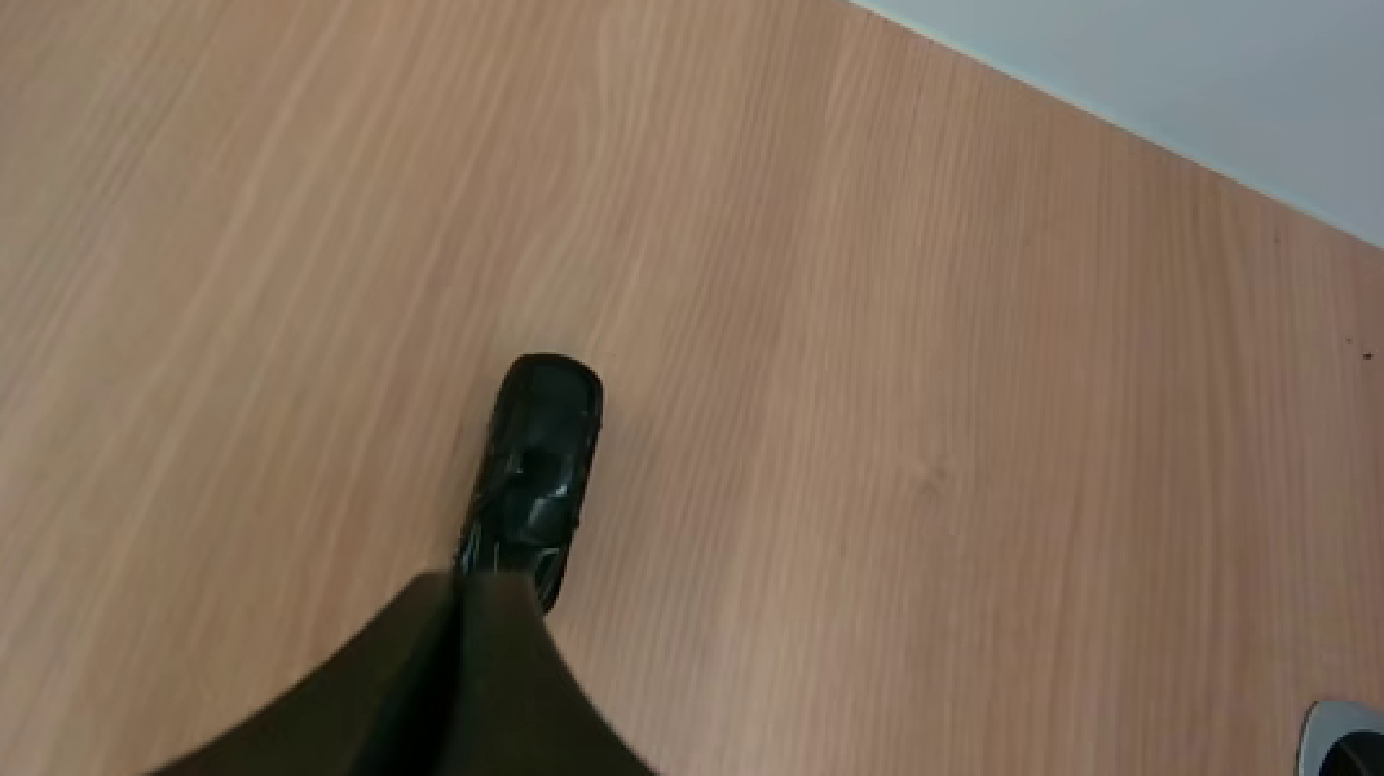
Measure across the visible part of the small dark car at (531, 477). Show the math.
Physical size ~ 2.8 cm
Edges: (481, 465), (586, 492)
Size in pixels = sqrt((586 - 481)**2 + (492 - 465)**2) = 108 px
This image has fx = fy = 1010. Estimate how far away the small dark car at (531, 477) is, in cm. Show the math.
Depth = focal length * physical size / size in pixels = 1010 * 2.8 / 108 = 26.2 cm
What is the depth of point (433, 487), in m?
0.264
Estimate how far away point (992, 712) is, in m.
0.290
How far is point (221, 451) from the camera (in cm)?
25.1
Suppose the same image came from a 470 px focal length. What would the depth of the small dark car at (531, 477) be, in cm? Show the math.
Depth = focal length * physical size / size in pixels = 470 * 2.8 / 108 = 12.2 cm
